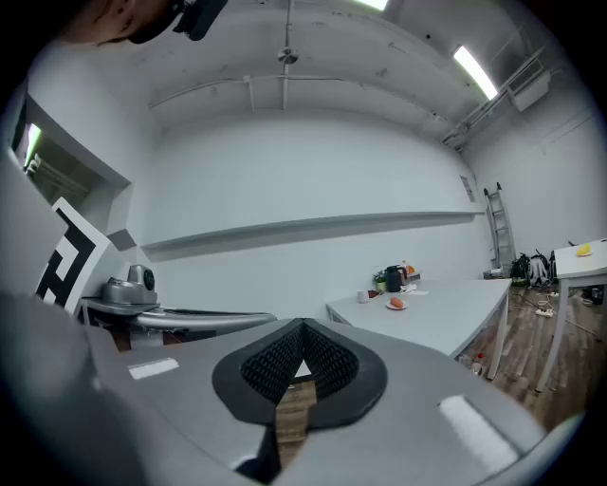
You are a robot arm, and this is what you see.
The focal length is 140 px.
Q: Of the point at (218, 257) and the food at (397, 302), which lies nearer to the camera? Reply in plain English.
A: In this photo, of the point at (218, 257) and the food at (397, 302), the one closer to the camera is the food at (397, 302).
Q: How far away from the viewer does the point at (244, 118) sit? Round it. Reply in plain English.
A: The distance from the camera to the point at (244, 118) is 128 cm.
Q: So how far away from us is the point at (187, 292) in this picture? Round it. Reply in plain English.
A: The camera sees the point at (187, 292) at a depth of 107 cm.
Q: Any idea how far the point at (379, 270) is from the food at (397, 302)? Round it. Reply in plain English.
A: Straight-line distance, the point at (379, 270) to the food at (397, 302): 62 cm.
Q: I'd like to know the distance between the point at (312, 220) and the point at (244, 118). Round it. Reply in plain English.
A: Measured in 3D, the distance from the point at (312, 220) to the point at (244, 118) is 148 cm.
